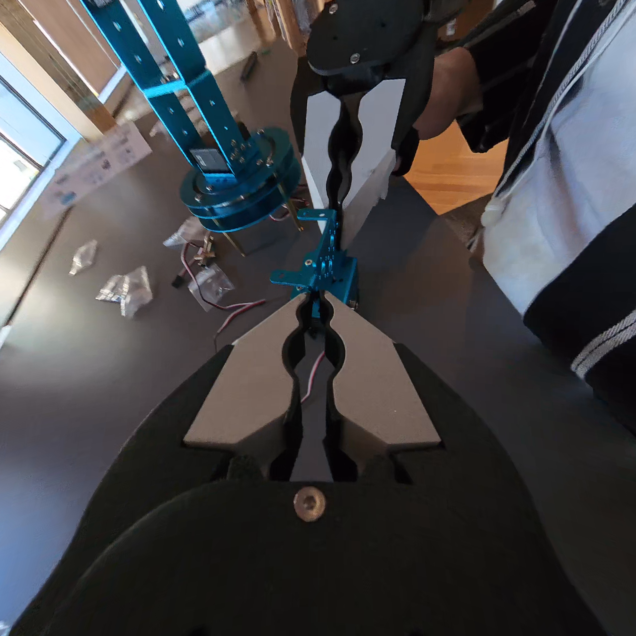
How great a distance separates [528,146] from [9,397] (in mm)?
546

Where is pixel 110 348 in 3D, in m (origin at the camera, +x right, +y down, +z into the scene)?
(-0.229, 0.034, 0.294)

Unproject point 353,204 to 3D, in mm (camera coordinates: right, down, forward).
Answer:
(22, -70, 165)

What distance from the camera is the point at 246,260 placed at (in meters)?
0.297

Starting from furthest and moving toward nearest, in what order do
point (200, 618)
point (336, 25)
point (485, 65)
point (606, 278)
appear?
point (485, 65) → point (336, 25) → point (606, 278) → point (200, 618)

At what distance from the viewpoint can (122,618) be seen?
3.8cm

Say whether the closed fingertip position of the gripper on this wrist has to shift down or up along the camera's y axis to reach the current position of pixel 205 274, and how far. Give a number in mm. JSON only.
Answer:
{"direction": "up", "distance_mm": 35}

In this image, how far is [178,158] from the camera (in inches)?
20.71

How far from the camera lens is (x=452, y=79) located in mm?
209

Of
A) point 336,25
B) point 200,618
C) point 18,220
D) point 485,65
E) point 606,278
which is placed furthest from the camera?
point 18,220

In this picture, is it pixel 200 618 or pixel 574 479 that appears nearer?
pixel 200 618

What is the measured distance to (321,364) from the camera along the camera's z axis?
0.204 meters

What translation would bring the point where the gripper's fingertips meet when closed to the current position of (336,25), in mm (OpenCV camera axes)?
(12, -173, 18)

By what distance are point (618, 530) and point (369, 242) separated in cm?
23.0

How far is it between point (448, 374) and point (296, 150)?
377 millimetres

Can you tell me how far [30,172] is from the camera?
13.288 feet

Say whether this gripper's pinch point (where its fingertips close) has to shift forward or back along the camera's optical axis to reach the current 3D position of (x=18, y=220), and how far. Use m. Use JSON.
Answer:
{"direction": "forward", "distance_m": 3.185}

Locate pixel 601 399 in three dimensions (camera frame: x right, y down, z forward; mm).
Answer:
(151, 44, 142)

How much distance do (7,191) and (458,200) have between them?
5571 millimetres

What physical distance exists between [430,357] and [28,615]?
0.187 meters

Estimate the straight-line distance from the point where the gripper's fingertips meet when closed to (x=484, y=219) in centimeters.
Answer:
14.8

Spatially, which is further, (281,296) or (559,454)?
(281,296)

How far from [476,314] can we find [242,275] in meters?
0.221

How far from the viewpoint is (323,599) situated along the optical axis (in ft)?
0.130

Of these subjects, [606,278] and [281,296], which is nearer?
[606,278]

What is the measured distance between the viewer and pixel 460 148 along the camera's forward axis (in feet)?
6.106

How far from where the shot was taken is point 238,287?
27.8 cm
